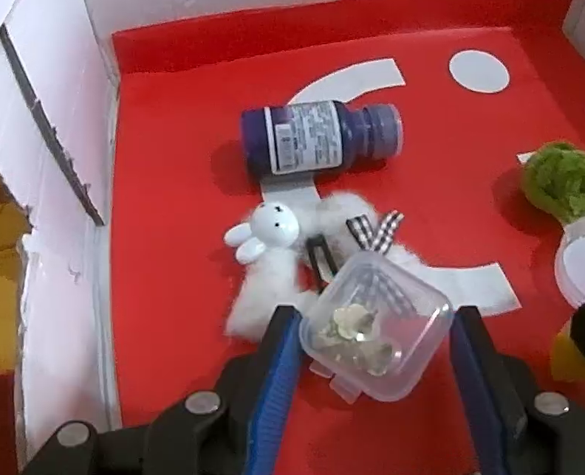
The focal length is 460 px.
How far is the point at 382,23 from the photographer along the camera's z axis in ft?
0.683

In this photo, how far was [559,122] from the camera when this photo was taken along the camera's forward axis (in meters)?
0.184

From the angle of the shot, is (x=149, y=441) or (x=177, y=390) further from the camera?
(x=177, y=390)

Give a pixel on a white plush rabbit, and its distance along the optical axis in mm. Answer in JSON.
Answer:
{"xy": [269, 254], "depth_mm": 140}

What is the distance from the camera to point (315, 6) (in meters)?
0.195

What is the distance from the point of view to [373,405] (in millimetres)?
124

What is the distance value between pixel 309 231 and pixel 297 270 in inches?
0.55

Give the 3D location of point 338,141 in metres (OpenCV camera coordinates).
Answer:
(0.016, -0.033, 0.152)

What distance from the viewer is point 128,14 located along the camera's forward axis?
0.179 m

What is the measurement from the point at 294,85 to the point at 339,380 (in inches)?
5.35

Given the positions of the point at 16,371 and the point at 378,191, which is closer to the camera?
the point at 16,371

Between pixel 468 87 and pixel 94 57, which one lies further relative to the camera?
pixel 468 87

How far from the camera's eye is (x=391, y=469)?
112mm

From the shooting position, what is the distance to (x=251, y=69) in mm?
206

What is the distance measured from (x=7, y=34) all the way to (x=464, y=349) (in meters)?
0.143

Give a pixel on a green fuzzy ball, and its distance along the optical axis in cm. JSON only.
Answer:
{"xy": [566, 181], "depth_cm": 13.8}

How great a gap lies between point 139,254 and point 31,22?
0.285 feet

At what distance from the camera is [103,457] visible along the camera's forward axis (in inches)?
2.85

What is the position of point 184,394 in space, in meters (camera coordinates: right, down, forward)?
(-0.034, 0.047, 0.128)

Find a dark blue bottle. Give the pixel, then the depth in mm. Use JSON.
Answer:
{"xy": [320, 138], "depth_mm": 152}
